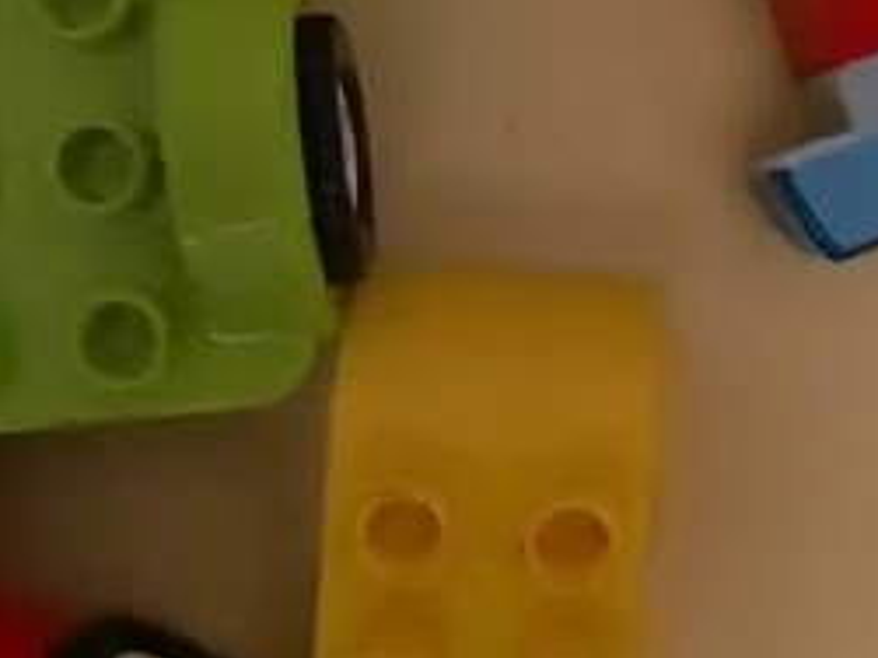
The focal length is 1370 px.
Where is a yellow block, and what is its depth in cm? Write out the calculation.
Pixel: (484, 565)
Opposite edges: (324, 553), (642, 574)
Apparent size = sqrt((642 - 324)^2 + (574 - 553)^2) = 319 px
True size ≈ 3.1 cm
Depth = focal length * true size / apparent size = 1370 * 3.1 / 319 = 13.3 cm
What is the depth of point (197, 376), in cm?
13.0
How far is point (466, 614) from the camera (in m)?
0.13
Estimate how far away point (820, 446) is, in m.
0.16
